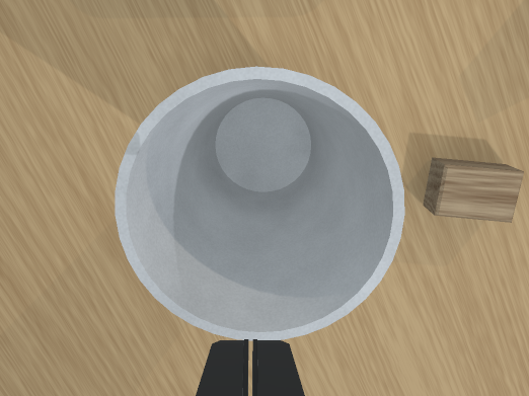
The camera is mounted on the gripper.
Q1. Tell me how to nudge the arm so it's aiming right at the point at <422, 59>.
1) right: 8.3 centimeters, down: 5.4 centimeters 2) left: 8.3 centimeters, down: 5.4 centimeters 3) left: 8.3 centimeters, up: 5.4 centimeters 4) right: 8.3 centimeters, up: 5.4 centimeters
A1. 4) right: 8.3 centimeters, up: 5.4 centimeters

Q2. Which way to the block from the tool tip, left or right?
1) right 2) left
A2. 1) right

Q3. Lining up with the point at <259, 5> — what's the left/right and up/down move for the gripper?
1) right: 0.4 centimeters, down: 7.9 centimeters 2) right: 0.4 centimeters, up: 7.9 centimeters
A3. 2) right: 0.4 centimeters, up: 7.9 centimeters

